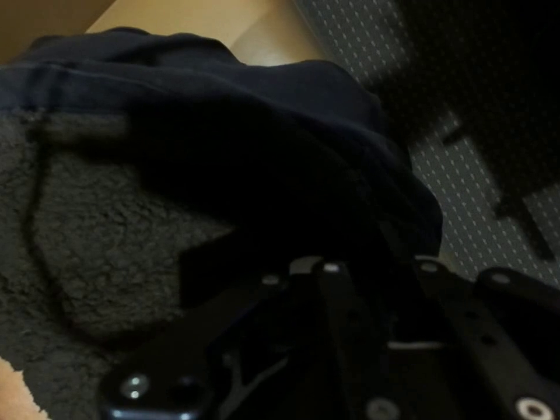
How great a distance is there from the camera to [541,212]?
105.7 cm

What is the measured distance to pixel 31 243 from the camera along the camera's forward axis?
189 mm

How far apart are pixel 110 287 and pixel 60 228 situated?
3.6cm

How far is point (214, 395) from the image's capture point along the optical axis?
89 mm

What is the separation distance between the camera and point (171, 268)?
19.0 centimetres

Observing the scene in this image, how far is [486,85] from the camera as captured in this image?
3.372 feet

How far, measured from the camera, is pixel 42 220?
0.192 metres

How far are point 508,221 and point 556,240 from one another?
118 millimetres

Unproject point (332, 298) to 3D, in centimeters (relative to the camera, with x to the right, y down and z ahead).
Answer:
(1.3, 2.2, 10.5)

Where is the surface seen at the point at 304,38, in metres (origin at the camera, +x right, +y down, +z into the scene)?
(0.041, -0.287, 0.716)

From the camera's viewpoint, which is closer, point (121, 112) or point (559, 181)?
point (121, 112)

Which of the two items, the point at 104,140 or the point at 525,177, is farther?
the point at 525,177

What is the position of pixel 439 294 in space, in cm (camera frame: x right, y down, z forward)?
(4.0, 2.2, 10.9)

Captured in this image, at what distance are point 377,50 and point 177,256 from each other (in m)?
1.030

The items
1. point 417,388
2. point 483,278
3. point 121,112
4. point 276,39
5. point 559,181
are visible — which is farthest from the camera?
point 559,181

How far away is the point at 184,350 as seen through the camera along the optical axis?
0.092 m

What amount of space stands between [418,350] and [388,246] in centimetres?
5.9

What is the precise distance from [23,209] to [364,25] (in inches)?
41.30

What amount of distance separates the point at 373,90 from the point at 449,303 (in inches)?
42.38

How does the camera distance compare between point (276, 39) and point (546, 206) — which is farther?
point (546, 206)

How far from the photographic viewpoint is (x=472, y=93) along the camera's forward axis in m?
1.042

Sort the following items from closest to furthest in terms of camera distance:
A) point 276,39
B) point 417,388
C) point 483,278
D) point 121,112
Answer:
point 417,388 < point 483,278 < point 121,112 < point 276,39

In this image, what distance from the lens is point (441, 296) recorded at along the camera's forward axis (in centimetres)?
10.8
